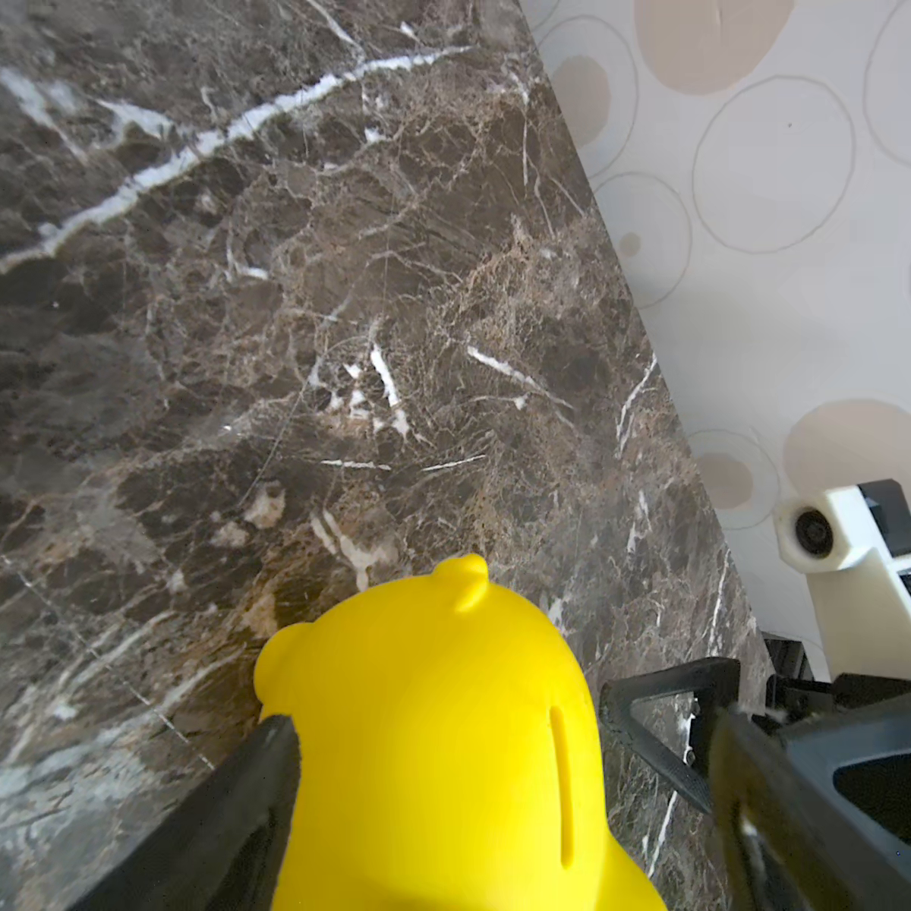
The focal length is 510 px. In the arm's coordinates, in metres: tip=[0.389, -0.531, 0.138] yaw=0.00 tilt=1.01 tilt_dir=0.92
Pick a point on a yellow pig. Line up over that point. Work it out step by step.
Yellow pig: at (450, 734)
Where the gripper would land: (397, 717)
Offset right in the picture ≈ 0.010 m
Offset up in the picture ≈ -0.004 m
Picture right, in the arm's axes = (cos(yaw), sin(yaw)) = (cos(0.00), sin(0.00)) = (1.000, 0.000)
Picture up, in the arm's axes = (-sin(yaw), cos(yaw)) = (0.000, 1.000)
Move = offset right × picture right + offset up × picture up = 0.010 × (1.000, 0.000) + (-0.004) × (0.000, 1.000) = (0.010, -0.004) m
Goal = tip + move = (0.389, -0.531) + (0.010, -0.004) = (0.399, -0.535) m
Length of the move = √(0.010² + (-0.004)²) = 0.011 m
Lined up before moving (within 0.02 m)? 0.011 < 0.02, so yes
